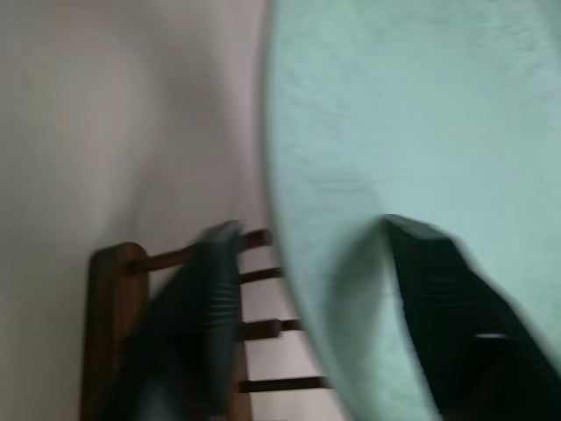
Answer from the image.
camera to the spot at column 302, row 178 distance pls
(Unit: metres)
Its depth is about 0.090 metres.
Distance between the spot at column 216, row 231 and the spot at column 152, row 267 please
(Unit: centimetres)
Looks like 9.9 centimetres.
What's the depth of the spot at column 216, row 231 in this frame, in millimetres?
I'd say 82 millimetres.
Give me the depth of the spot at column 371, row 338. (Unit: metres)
That's 0.093 metres.
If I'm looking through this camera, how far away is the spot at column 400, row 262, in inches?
Somewhere near 3.2 inches.
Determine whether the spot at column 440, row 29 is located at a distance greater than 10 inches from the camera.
Nope.
